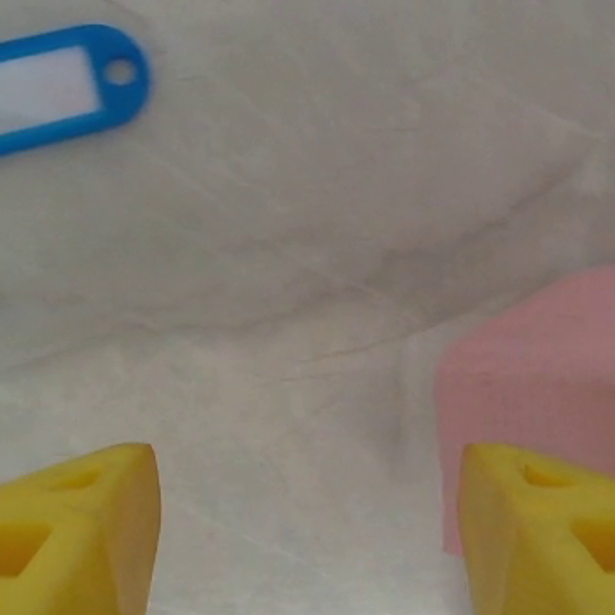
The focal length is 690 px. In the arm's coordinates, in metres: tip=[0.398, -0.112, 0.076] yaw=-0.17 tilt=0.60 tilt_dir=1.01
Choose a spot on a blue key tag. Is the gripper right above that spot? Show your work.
Blue key tag: at (62, 84)
Where the gripper would land: (241, 410)
Gap right in the picture: about -0.037 m
Gap up in the picture: about 0.068 m
Picture right, in the arm's axes = (cos(yaw), sin(yaw)) = (cos(-0.17), sin(-0.17)) = (0.986, -0.169)
Picture up, in the arm's axes = (-sin(yaw), cos(yaw)) = (0.169, 0.986)
Move = gap right * picture right + gap up * picture up = -0.037 * (0.986, -0.169) + 0.068 * (0.169, 0.986) = (-0.025, 0.073) m
Target = tip + move = (0.398, -0.112) + (-0.025, 0.073) = (0.373, -0.039) m
Distance to move = sqrt((-0.025)^2 + 0.073^2) = 0.077 m
Lined up (within 0.02 m)? 0.077 >= 0.02, so no
